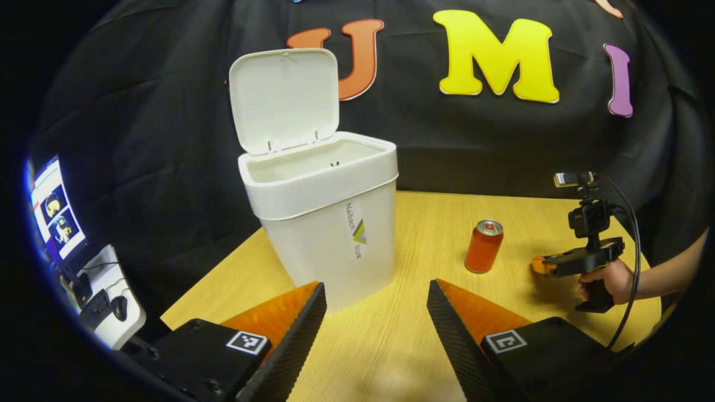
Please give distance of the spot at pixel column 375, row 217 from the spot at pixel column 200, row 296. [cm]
41
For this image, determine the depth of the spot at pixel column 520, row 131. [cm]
47
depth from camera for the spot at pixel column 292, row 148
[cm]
38
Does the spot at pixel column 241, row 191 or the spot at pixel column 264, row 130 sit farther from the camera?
spot at pixel column 241, row 191
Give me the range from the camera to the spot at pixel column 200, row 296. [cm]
36
